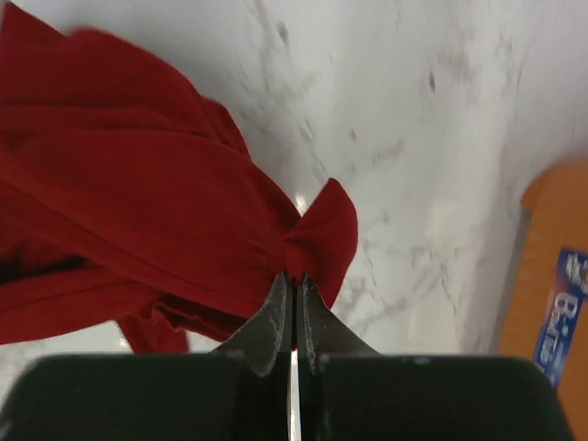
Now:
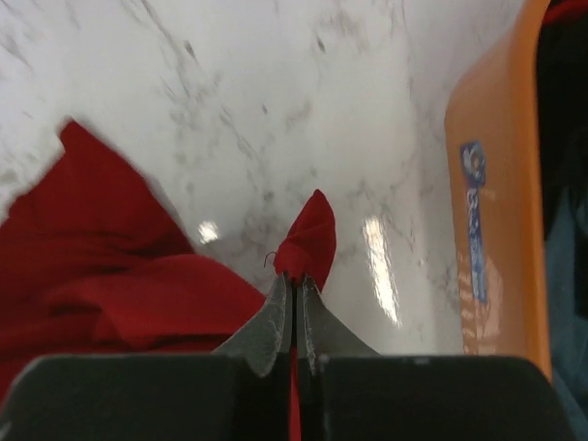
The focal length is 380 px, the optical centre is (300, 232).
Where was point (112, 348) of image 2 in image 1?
hidden
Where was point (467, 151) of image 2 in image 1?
[576, 258]
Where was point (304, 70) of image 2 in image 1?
[407, 104]
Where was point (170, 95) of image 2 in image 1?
[245, 83]
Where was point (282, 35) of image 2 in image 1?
[395, 56]
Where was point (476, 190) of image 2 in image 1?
[578, 301]
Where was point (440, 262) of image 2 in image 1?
[475, 329]
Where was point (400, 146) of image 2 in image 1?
[475, 212]
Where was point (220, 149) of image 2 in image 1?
[290, 166]
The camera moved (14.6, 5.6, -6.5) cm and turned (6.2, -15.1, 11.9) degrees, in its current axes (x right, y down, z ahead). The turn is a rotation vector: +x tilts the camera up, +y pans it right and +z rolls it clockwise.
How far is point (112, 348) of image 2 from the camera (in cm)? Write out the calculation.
In image 1: hidden, so can't triangulate
Estimated depth ≈ 36.5 cm
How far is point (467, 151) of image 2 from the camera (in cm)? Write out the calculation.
In image 1: (576, 258)
Lens distortion: small
Without the rotation = (576, 258) rotated by (-6.2, 15.1, -11.9) degrees = (777, 226)
Parallax in x = 777 - 467 = 310 px
Pixels from centre = 777 - 300 = 477 px
Depth = (focal length * move right - pixels from centre * move ahead) / parallax = (380 * 14.6 - 477 * (-6.5)) / 310 = (5548 - (-3100.5)) / 310 = 8648.5 / 310 = 27.9 cm
